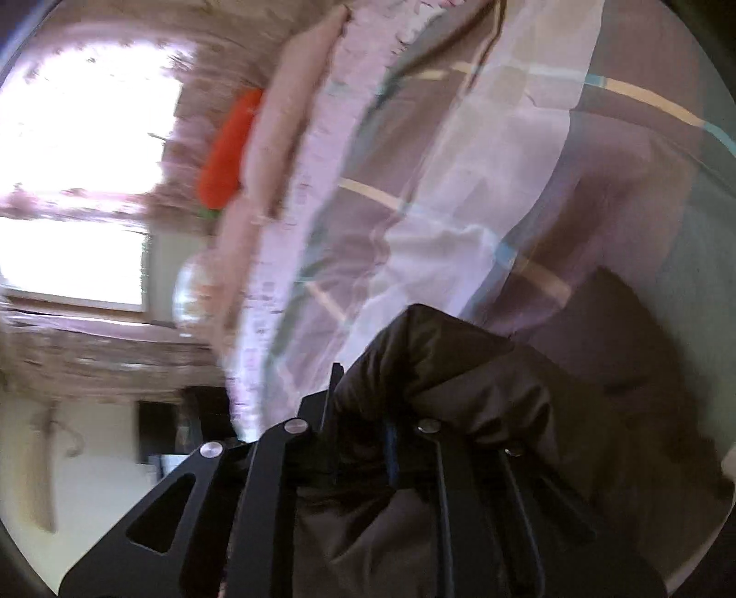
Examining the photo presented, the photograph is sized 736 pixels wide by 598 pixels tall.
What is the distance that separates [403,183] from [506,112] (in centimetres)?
14.4

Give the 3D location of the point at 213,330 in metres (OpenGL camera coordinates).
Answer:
(-0.599, -0.116, -1.005)

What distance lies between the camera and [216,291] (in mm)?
919

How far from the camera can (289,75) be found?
593mm

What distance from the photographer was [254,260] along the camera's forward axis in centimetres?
83.5

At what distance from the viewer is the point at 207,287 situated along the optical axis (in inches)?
35.45

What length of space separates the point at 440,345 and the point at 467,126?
0.250 m

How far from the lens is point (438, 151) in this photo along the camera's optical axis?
260 mm

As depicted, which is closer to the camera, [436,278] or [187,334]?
[436,278]

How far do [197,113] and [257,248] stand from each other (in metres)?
0.624

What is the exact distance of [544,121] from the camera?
0.163m

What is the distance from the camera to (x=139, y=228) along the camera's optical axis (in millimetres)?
927

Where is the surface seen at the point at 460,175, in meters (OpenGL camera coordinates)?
(0.090, 0.119, -0.238)

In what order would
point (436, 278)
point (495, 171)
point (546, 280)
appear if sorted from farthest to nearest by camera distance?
point (436, 278)
point (495, 171)
point (546, 280)

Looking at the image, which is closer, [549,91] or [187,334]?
[549,91]

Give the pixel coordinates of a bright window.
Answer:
(83, 152)

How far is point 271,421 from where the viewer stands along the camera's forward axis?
570mm

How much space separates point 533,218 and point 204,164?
1144 millimetres
